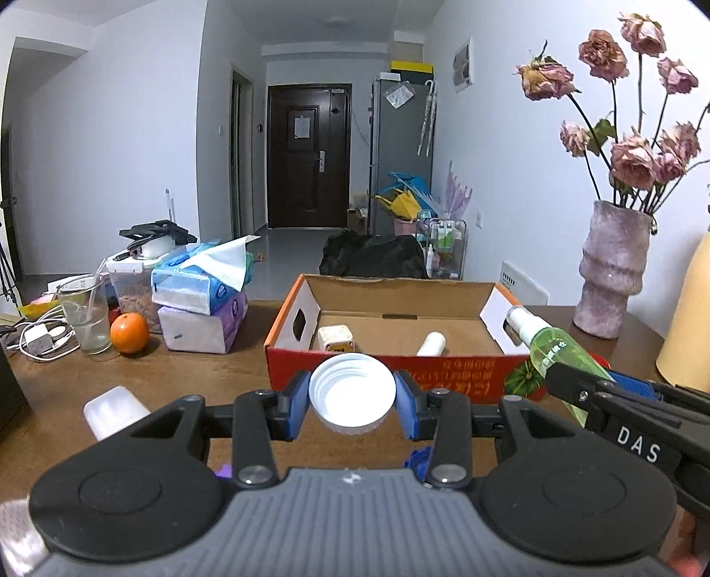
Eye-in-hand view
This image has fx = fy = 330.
Compared with point [377, 265], is point [399, 432] farther from the camera?
No.
need distance point [96, 279] to point [399, 432]
(Unit: millimetres) Digits only.
476
What's the distance to point [612, 337] from the camera position in millimetres? Digits only.
476
